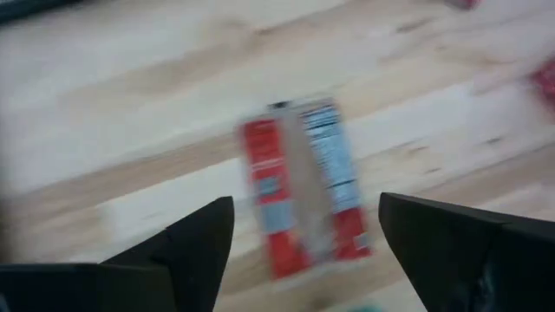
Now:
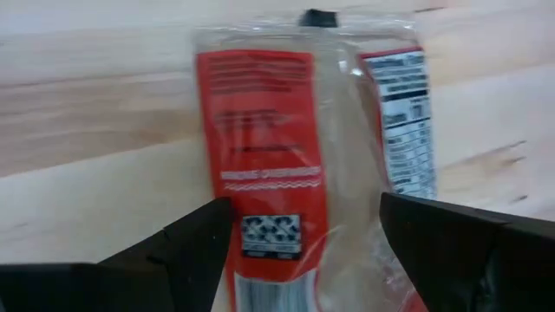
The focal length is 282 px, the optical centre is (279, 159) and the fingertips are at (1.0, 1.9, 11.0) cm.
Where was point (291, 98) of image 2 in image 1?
[268, 135]
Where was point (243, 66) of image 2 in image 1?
[250, 128]
